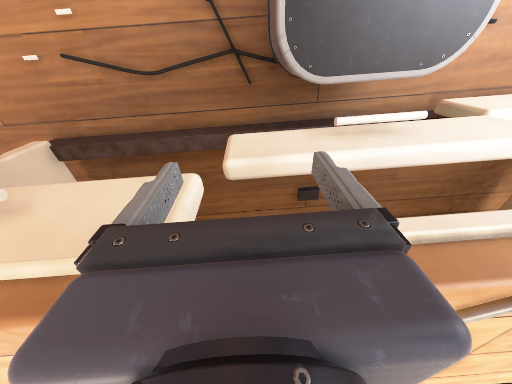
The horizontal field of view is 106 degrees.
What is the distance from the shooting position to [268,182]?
93.9cm

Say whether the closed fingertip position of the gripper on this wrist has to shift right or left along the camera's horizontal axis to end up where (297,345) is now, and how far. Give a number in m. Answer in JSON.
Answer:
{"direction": "right", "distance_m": 0.017}

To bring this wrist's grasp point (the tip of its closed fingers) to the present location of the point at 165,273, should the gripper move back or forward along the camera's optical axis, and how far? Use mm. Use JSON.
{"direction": "back", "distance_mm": 103}

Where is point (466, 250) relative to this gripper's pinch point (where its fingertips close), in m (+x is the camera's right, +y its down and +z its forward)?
(0.204, 0.075, 0.017)

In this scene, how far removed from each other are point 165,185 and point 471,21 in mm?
715

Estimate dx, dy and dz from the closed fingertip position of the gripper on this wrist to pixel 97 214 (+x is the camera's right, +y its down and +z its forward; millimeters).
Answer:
(-191, 49, 79)

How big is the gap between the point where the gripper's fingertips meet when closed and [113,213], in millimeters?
193

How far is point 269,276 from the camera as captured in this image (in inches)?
2.22

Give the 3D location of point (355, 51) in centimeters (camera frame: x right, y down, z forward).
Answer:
(23.0, -32.5, 44.5)

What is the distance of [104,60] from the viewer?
2.085ft

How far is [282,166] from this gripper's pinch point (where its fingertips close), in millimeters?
199

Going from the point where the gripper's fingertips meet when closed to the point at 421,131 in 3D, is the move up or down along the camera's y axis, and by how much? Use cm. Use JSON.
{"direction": "up", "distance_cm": 10.6}

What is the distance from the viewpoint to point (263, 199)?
3.272 ft

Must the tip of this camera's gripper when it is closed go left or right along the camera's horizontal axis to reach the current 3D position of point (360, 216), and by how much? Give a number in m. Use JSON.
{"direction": "right", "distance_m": 0.049}

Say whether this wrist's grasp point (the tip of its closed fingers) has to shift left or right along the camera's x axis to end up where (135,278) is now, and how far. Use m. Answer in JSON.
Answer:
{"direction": "left", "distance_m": 0.029}

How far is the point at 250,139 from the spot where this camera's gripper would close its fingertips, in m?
0.280

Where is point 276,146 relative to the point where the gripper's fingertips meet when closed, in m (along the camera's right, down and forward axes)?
(0.049, -0.070, 0.222)

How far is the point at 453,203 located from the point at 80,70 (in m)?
1.810

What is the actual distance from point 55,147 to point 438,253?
105.2 centimetres

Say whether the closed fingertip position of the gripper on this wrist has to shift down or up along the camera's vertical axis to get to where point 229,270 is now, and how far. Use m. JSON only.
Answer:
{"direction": "down", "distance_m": 0.045}
